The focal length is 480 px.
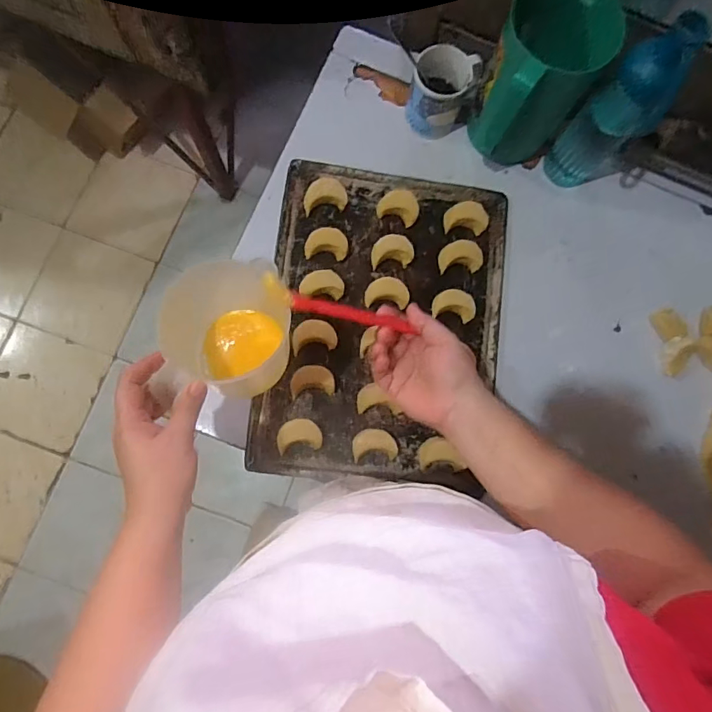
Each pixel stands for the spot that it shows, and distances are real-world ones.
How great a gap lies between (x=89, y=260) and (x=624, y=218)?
1453 mm

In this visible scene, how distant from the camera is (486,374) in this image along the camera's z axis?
699 millimetres

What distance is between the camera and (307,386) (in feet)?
2.12

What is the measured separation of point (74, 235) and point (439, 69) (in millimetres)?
1293

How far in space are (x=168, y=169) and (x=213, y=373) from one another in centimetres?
119.2

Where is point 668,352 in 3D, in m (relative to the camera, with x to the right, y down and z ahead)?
(0.471, -0.005, 0.719)

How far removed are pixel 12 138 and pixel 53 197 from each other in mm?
237

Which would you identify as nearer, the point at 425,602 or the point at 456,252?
the point at 425,602

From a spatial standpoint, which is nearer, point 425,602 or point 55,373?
point 425,602

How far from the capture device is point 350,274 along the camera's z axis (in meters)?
0.70

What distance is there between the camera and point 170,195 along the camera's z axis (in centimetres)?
151.0

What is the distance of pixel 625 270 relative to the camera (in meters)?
0.76

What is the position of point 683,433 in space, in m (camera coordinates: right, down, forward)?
(0.496, 0.118, 0.721)

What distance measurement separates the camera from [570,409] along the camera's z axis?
2.287 ft

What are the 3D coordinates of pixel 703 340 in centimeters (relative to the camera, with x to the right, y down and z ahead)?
(53.5, -2.4, 73.4)

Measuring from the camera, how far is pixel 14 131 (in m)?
1.51

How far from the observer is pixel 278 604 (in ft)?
0.77

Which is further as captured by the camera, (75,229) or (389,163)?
(75,229)

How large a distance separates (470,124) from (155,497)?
0.67 metres

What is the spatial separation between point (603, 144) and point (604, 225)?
127mm

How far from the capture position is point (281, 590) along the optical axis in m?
0.24

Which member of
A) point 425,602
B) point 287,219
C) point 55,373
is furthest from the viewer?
point 55,373

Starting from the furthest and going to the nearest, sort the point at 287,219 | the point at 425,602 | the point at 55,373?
the point at 55,373
the point at 287,219
the point at 425,602
